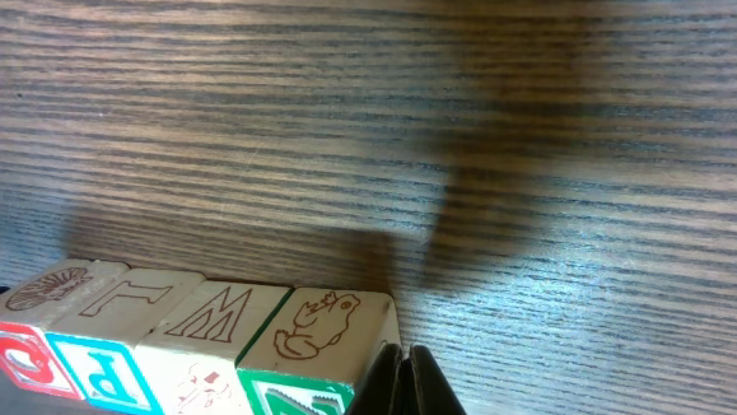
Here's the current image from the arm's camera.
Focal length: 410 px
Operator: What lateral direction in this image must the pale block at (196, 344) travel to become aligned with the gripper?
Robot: Right
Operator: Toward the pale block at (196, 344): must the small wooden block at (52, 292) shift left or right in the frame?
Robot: Right
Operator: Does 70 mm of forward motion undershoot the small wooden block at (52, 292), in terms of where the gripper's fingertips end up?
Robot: No
